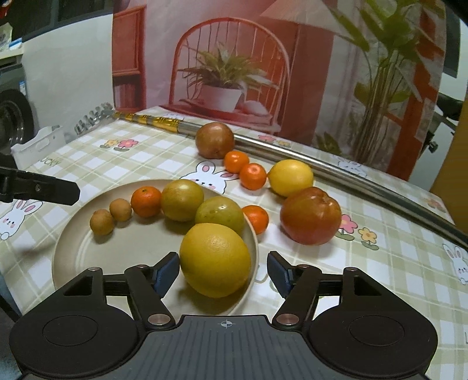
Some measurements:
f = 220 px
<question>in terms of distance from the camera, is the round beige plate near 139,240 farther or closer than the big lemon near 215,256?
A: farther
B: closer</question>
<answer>A</answer>
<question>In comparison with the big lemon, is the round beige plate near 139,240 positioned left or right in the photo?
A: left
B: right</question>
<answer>A</answer>
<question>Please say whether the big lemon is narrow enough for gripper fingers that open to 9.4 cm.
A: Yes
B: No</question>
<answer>A</answer>
